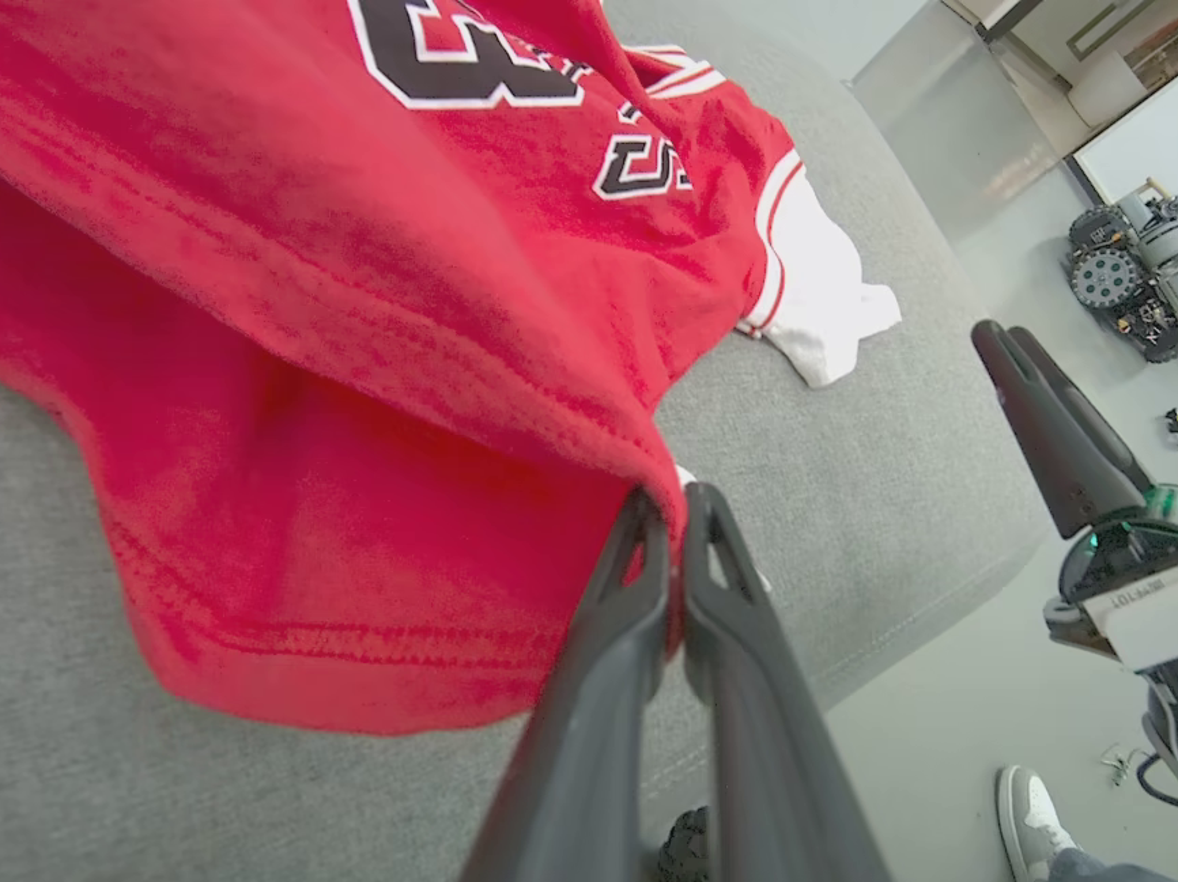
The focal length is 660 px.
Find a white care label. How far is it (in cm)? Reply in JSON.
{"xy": [1140, 589], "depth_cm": 19.4}
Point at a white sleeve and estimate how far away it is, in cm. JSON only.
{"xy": [820, 310], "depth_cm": 33.8}
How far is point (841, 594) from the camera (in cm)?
31.8
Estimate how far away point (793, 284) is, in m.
0.335
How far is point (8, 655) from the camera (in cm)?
13.1
